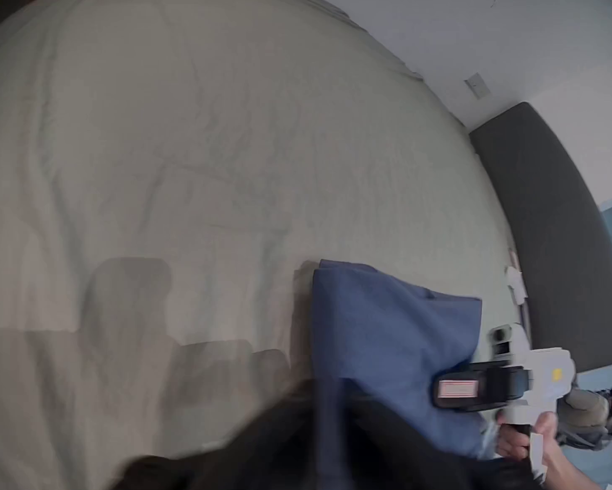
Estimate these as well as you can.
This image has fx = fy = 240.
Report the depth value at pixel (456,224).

The depth is 414 mm.

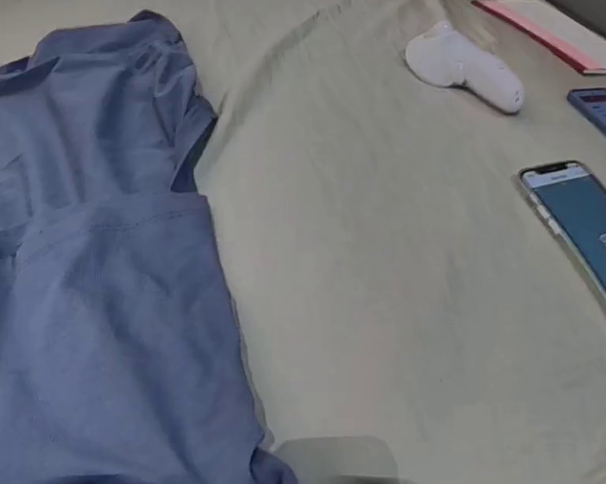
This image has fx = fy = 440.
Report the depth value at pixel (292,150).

The depth is 320 mm.

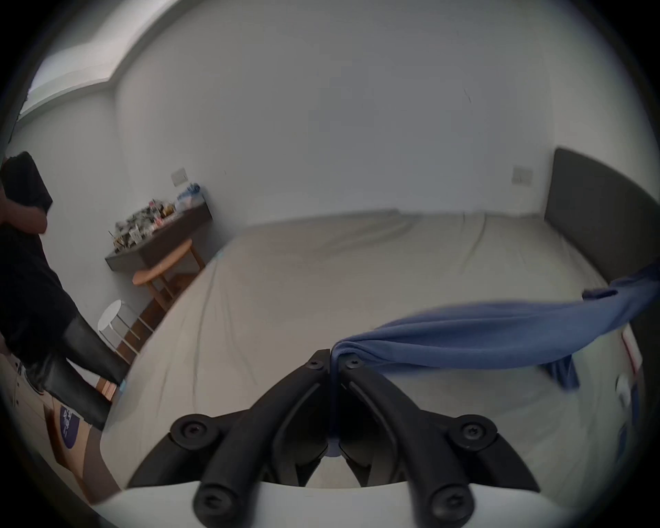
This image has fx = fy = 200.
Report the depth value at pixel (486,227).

The depth is 609 mm.

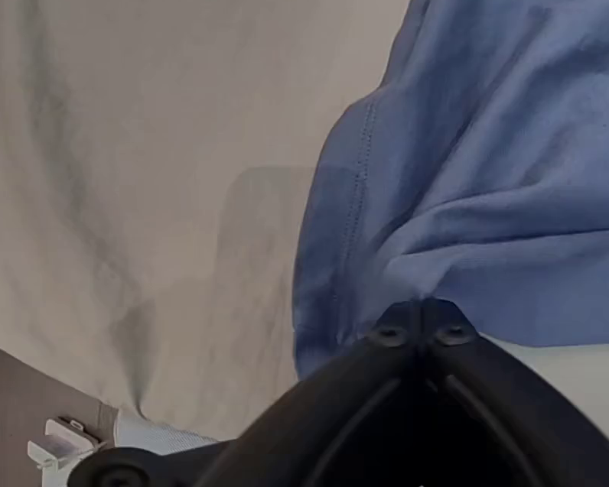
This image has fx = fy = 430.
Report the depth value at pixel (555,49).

The depth is 160 mm.

